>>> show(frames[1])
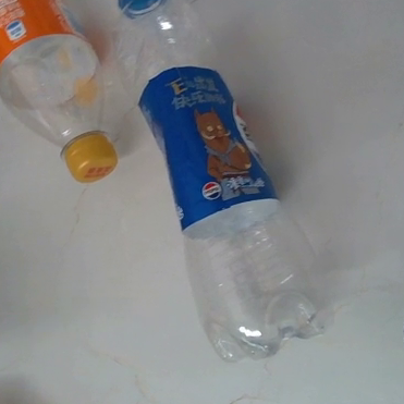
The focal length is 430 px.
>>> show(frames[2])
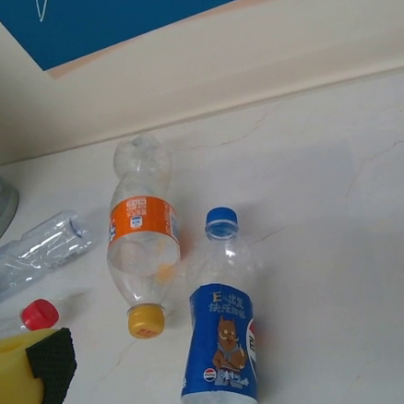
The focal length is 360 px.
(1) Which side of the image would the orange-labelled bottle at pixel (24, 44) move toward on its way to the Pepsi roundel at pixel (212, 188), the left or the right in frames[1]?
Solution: right
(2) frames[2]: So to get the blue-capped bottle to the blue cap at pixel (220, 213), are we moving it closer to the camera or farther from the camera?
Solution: farther
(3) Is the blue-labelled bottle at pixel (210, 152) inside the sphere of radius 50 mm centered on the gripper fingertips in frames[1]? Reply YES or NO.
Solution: NO
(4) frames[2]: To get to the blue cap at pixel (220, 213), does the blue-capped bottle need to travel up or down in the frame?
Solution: up
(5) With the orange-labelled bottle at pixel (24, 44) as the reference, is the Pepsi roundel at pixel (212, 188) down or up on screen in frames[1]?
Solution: down
